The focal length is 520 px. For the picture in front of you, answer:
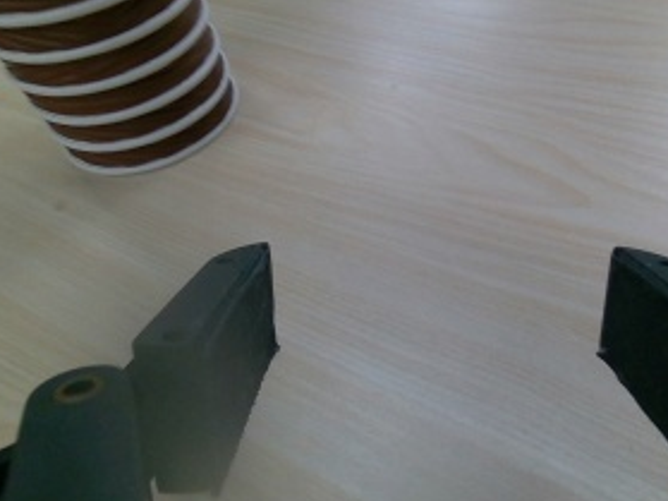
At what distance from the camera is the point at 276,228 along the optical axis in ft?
0.687

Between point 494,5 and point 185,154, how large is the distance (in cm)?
19.0

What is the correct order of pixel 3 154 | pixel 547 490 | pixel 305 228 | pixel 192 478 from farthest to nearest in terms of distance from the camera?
pixel 3 154
pixel 305 228
pixel 547 490
pixel 192 478

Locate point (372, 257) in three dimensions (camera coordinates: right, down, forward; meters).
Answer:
(0.015, 0.003, 0.192)

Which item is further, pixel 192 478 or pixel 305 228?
pixel 305 228

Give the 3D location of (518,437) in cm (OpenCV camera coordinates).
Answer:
(5.3, 5.3, 14.3)

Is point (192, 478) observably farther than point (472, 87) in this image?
No

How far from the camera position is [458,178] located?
0.687 ft

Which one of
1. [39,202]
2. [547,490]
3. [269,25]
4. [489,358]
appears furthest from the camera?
[269,25]

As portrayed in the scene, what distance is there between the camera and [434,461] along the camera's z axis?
0.144 meters

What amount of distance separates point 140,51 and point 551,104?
17.5cm

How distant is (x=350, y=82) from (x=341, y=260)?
11.1cm

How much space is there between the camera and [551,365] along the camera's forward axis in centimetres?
15.4

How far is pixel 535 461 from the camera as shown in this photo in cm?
13.9

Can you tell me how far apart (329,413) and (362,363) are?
0.019 metres

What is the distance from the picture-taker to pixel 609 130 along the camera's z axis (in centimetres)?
21.1

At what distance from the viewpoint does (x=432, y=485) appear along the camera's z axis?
0.462 ft

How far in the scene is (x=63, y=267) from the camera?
0.216m

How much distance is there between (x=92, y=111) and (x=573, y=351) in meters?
0.203

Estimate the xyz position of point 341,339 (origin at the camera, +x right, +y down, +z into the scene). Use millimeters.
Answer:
(3, 29, 174)

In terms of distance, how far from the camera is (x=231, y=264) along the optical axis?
94 mm

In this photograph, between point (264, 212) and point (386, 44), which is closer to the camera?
point (264, 212)

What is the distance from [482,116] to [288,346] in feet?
0.445
